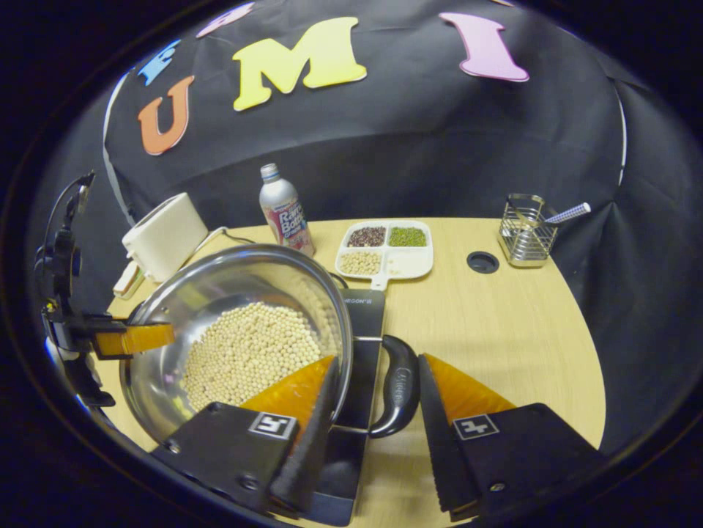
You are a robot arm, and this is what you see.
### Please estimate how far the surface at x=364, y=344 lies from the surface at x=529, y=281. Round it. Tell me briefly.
Roughly 10 inches.

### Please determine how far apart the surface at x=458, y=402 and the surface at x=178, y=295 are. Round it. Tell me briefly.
12 inches

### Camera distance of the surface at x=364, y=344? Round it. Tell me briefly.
I'd say 8 inches.

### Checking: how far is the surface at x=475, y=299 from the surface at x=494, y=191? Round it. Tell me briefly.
About 14 inches apart.

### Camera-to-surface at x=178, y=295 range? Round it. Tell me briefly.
About 9 inches from the camera.

